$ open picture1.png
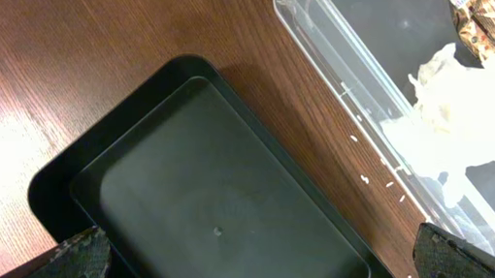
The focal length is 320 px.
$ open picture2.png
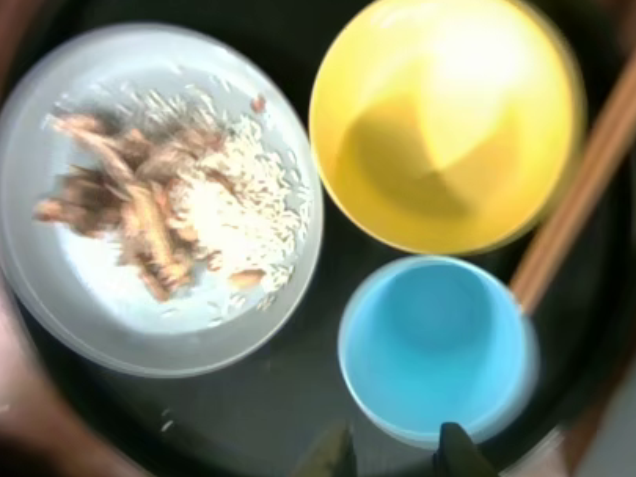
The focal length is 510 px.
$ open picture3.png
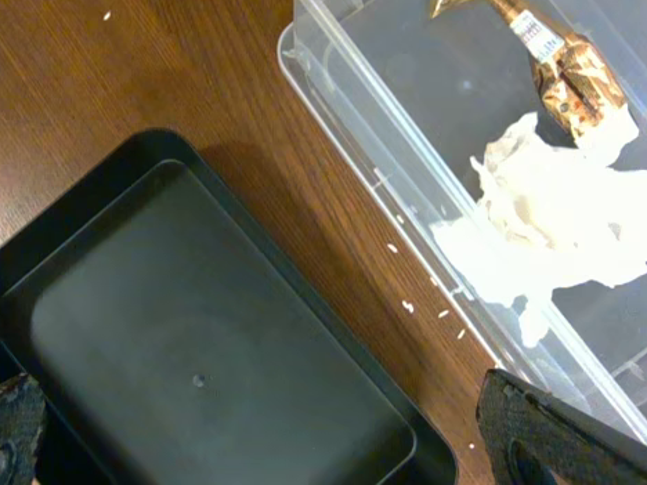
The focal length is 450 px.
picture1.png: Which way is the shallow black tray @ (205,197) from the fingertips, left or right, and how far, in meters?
left by 0.055
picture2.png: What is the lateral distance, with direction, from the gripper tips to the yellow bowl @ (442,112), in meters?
right by 0.026
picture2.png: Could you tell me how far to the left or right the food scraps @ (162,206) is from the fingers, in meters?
left by 0.125
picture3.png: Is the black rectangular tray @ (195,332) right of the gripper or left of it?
left
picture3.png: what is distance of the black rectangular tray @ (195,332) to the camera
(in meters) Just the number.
0.294
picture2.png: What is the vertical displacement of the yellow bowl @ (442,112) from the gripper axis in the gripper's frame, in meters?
up by 0.029
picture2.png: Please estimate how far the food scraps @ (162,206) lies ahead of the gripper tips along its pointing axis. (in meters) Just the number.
0.190
